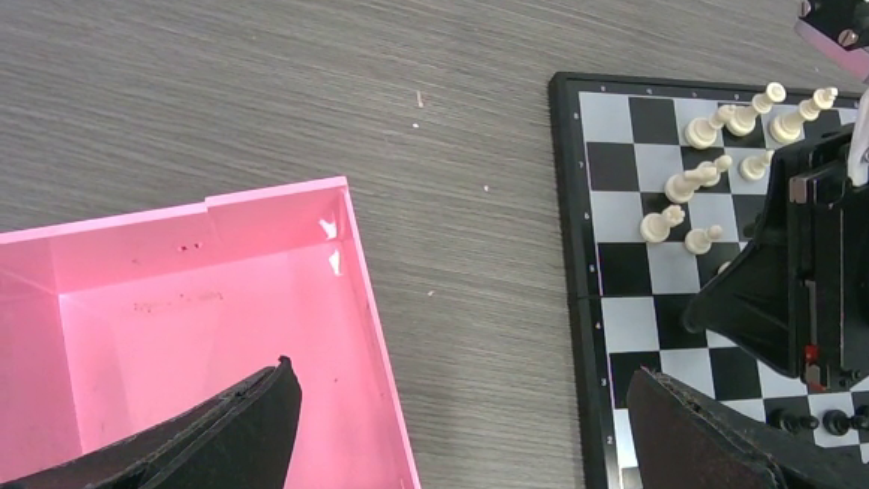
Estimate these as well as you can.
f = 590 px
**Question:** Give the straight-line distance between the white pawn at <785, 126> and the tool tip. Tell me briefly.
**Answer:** My estimate: 33.0 centimeters.

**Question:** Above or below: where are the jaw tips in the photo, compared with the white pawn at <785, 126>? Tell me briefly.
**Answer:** The jaw tips appear below the white pawn at <785, 126> in the photo.

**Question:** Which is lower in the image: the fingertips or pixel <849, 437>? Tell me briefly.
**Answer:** Pixel <849, 437> is lower in the image.

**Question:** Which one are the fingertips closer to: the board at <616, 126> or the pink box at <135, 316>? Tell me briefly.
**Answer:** closer: the pink box

